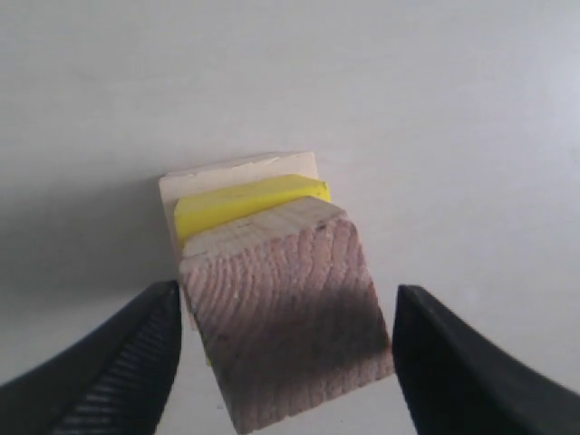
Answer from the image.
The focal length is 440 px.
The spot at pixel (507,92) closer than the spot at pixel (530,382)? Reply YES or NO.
NO
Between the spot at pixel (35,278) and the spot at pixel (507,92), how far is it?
Estimated: 34.4 centimetres.
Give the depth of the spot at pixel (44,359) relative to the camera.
The depth is 29.1 centimetres.
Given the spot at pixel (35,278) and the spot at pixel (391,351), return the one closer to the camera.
The spot at pixel (391,351) is the nearer one.
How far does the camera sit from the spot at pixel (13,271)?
28.1 centimetres or so.
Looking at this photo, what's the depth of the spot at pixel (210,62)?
28.8 centimetres or so.
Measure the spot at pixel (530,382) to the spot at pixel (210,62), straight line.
My estimate is 25.9 centimetres.
